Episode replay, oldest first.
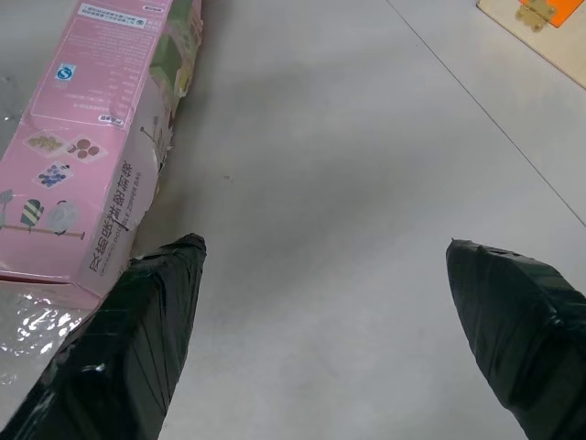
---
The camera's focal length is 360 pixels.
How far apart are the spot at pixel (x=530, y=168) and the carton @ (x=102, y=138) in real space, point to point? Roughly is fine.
~29 cm.

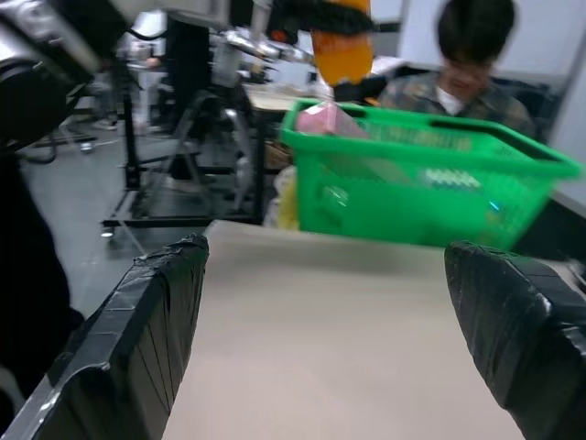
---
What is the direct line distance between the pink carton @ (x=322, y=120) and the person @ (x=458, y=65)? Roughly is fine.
~65 cm.

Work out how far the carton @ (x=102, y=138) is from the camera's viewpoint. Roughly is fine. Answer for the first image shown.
~17 cm.

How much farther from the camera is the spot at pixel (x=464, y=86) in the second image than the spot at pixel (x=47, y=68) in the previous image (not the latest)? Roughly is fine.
82 cm.

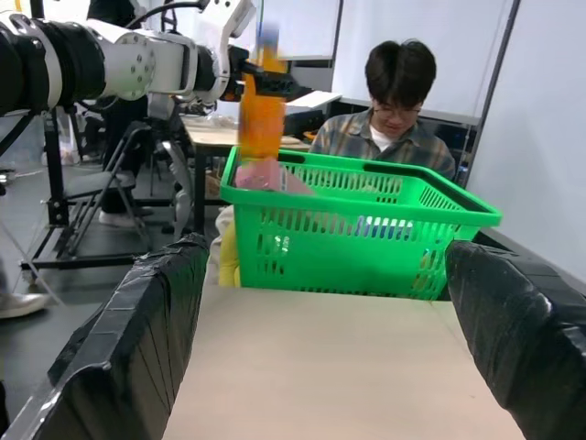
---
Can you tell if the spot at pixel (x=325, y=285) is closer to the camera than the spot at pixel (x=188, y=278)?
No.

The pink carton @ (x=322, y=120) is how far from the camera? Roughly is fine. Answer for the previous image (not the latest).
~52 cm.

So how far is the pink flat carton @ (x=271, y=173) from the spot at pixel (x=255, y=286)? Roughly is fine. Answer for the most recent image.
~18 cm.

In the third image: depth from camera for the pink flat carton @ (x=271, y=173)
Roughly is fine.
~52 cm.

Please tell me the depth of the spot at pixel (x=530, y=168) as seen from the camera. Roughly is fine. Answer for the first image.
~27 cm.

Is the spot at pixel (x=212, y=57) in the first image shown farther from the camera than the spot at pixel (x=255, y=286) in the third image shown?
No.

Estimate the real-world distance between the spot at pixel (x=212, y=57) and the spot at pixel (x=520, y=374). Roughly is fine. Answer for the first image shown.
~27 cm.

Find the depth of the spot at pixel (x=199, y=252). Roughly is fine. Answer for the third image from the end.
~10 cm.

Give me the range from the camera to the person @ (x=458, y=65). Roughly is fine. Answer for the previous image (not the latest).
~95 cm.

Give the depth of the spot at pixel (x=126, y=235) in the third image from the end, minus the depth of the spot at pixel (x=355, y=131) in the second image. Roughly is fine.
-37 cm.

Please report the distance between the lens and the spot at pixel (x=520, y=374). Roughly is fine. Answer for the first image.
~7 cm.

